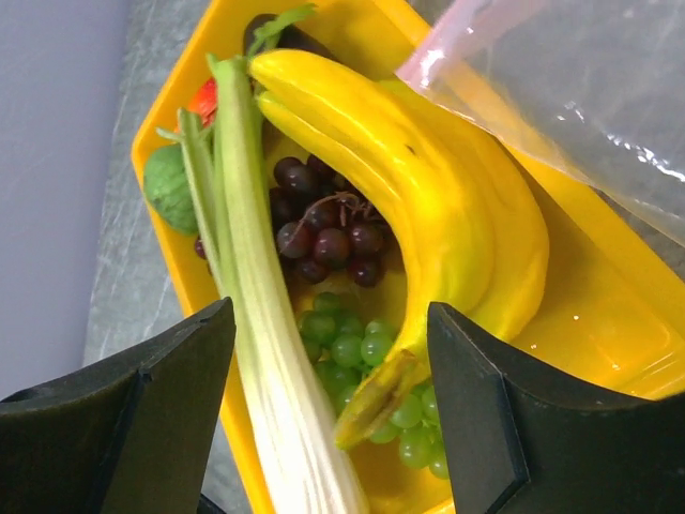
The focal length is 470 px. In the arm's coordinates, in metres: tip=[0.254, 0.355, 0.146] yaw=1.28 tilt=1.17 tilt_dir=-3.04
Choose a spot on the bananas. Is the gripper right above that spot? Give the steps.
Bananas: at (423, 182)
Where the gripper would land: (506, 317)
Gap right in the image ≈ -0.001 m
Gap up in the image ≈ 0.056 m
Image right, in the arm's axes = (cos(yaw), sin(yaw)) = (cos(1.28), sin(1.28)) = (0.287, 0.958)
Image up, in the arm's axes = (-sin(yaw), cos(yaw)) = (-0.958, 0.287)
Move = gap right * image right + gap up * image up = -0.001 * (0.287, 0.958) + 0.056 * (-0.958, 0.287) = (-0.054, 0.015) m
Goal = tip + move = (0.254, 0.355) + (-0.054, 0.015) = (0.200, 0.370) m
Distance to move = sqrt((-0.054)^2 + 0.015^2) = 0.056 m
Lined up (within 0.02 m)? 0.056 >= 0.02, so no
